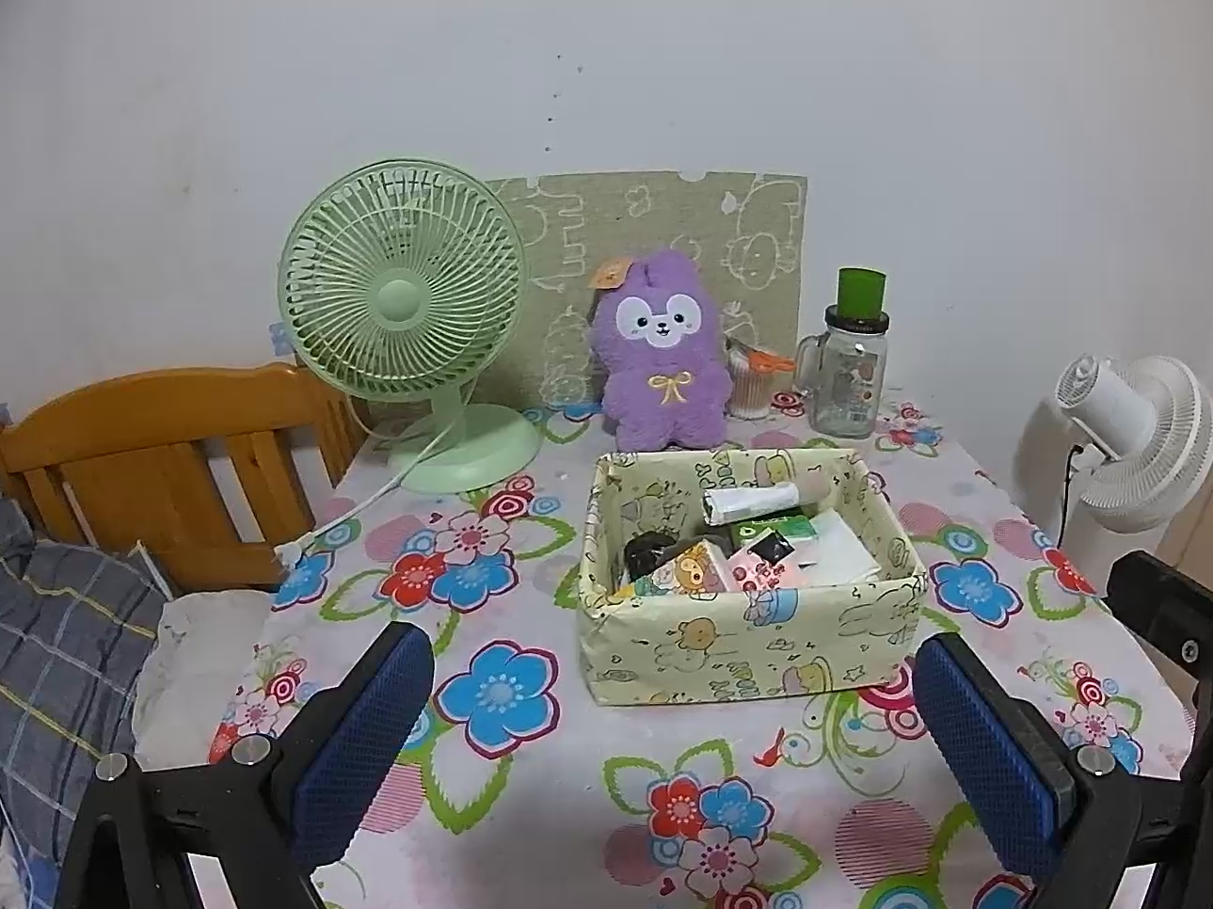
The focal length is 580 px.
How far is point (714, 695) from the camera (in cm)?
33.4
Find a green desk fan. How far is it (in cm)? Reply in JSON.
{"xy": [404, 269], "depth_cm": 40.1}
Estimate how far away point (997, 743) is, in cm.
7.2
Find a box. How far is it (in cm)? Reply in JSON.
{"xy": [821, 638], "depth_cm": 31.0}
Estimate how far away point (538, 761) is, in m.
0.307
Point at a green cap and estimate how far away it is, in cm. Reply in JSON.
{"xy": [858, 298], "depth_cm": 57.4}
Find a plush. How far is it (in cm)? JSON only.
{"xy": [654, 332], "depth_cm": 59.5}
